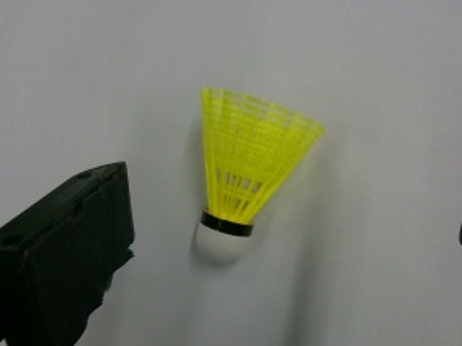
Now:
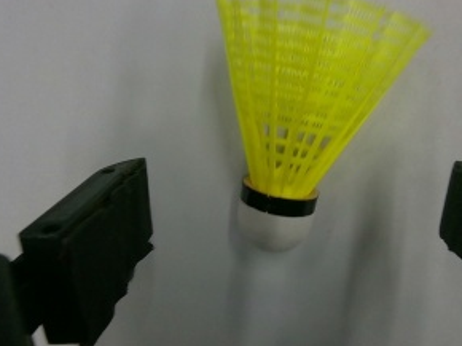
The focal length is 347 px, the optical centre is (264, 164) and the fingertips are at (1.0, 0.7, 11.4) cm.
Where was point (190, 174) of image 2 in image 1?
[166, 205]
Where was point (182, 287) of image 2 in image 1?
[148, 292]
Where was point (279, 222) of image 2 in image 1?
[227, 238]
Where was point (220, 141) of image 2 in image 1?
[192, 183]
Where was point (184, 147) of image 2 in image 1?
[164, 185]
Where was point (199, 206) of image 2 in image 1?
[170, 230]
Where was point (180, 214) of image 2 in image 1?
[155, 234]
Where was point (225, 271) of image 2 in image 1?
[183, 282]
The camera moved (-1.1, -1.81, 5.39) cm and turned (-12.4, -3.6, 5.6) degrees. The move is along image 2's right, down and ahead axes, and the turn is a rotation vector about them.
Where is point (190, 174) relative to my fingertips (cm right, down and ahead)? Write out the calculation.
Same point in image 1: (166, 205)
Lens distortion: small
With the camera's turn undone = (166, 205) rotated by (12.4, 3.6, -5.6) degrees = (190, 138)
Disparity in y = 138 - 174 = -36 px
Pixels from centre = 138 - 164 = -26 px
Depth = (focal length * move down - pixels from centre * move ahead) / disparity = (347 * (-1.81) - (-26) * 5.39) / (-36) = (-628.07 - (-140.14)) / (-36) = -487.93 / (-36) = 13.6 cm
Right of the camera = (x - centre x) * depth / focal length = (190 - 264) * 13.6 / 347 = -2.9 cm
Down from the camera = (y - centre y) * depth / focal length = (174 - 164) * 13.6 / 347 = 0.4 cm
From the fingertips = (right, down, depth) - fingertips = (-2.9, 0.4, 13.6) - (1.0, 0.7, 11.4) = (-3.9, -0.3, 2.2) cm
Is that point where the fingertips would close? no
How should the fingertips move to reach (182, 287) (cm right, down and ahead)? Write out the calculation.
Same point in image 1: (148, 292)
Lens distortion: small
With the camera's turn undone = (148, 292) rotated by (12.4, 3.6, -5.6) degrees = (186, 219)
Disparity in y = 219 - 287 = -68 px
Pixels from centre = 219 - 164 = 55 px
Depth = (focal length * move down - pixels from centre * move ahead) / disparity = (347 * (-1.81) - 55 * 5.39) / (-68) = (-628.07 - 296.45) / (-68) = -924.52 / (-68) = 13.6 cm
Right of the camera = (x - centre x) * depth / focal length = (182 - 264) * 13.6 / 347 = -3.2 cm
Down from the camera = (y - centre y) * depth / focal length = (287 - 164) * 13.6 / 347 = 4.8 cm
From the fingertips = (right, down, depth) - fingertips = (-3.2, 4.8, 13.6) - (1.0, 0.7, 11.4) = (-4.2, 4.1, 2.2) cm
Is that point where the fingertips would close? no
